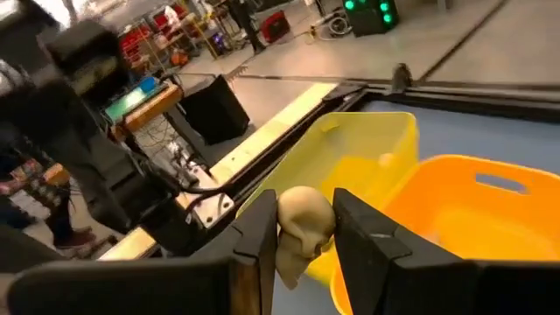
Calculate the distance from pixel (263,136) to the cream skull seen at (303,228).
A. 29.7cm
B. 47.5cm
B.
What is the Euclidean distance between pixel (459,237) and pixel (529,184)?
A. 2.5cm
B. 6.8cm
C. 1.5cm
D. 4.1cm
B.
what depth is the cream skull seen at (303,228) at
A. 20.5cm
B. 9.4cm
B.
